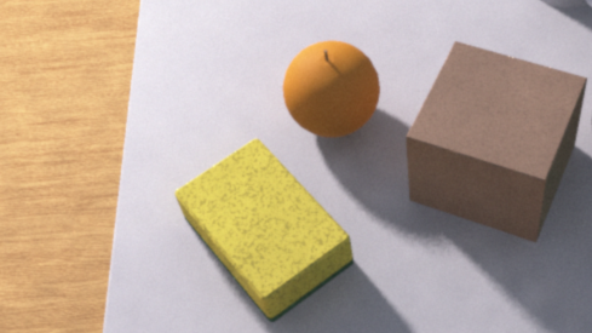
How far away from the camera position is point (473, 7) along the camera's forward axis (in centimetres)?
81.0

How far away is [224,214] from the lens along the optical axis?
0.681m

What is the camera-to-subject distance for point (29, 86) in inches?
80.64

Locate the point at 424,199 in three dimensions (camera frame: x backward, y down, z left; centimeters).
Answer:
(-69.8, 2.4, -9.3)

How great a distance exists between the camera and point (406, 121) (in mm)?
751

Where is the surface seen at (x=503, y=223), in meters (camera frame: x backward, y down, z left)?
(-0.675, 0.040, -0.146)

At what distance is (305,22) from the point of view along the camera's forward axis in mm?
824

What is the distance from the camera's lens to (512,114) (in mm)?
644

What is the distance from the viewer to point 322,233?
66.2 centimetres

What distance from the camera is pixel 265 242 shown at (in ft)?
2.178

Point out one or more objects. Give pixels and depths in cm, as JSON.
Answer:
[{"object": "sponge", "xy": [265, 229], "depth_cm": 67.0}, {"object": "box", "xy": [494, 139], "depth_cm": 63.4}]
